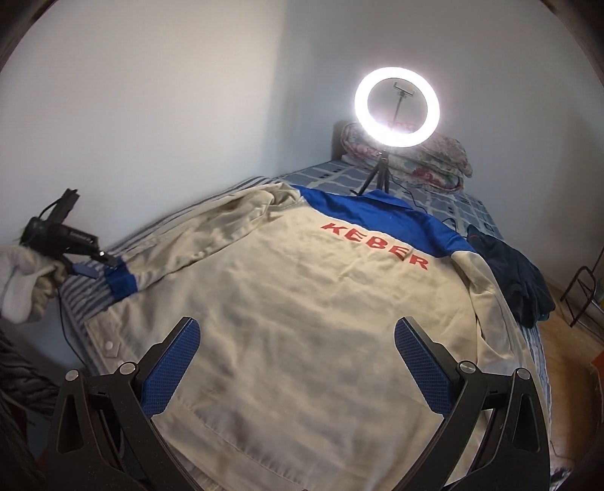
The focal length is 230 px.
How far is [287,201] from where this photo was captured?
0.609m

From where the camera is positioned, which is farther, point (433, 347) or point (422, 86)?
point (422, 86)

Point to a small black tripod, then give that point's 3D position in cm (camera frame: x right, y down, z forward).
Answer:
[383, 170], at (26.8, -24.7, 65.8)

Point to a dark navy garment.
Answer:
(513, 275)

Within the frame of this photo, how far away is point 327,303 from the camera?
346 millimetres

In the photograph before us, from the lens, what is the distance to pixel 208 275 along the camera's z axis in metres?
0.369

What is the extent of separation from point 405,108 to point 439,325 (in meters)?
0.618

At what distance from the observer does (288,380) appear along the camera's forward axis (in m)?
0.237

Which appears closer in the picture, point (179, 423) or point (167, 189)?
point (179, 423)

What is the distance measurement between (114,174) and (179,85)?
0.297 meters

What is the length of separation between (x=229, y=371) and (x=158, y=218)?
0.548 meters

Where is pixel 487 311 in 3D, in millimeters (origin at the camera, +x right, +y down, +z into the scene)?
(320, 103, 285)

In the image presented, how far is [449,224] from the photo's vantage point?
2.433ft

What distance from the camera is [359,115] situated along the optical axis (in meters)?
0.608

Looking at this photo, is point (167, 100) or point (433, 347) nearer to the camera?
point (433, 347)

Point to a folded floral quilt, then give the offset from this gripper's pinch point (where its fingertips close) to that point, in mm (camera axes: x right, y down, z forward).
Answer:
(422,162), offset (656, -491, 896)

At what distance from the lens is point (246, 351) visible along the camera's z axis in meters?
0.263

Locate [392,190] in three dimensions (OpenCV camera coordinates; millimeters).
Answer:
(424, -264, 947)

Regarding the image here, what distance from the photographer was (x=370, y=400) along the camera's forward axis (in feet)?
0.722

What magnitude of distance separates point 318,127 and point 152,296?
1.134m
